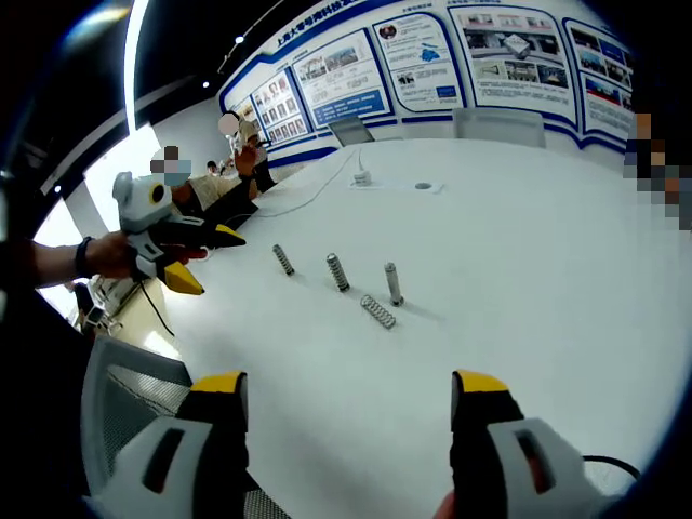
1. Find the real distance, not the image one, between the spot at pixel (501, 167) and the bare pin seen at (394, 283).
approximately 54.0 centimetres
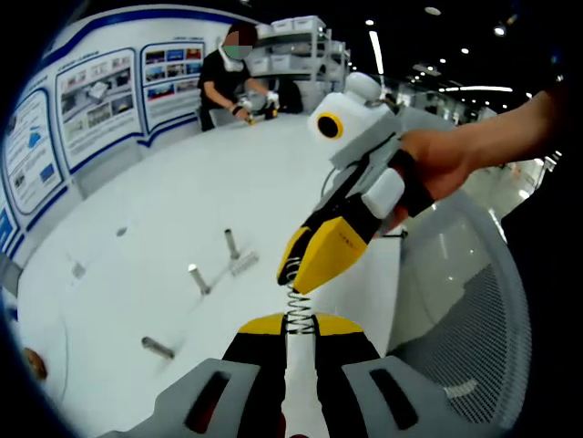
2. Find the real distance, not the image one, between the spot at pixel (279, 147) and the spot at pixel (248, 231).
approximately 51.0 centimetres
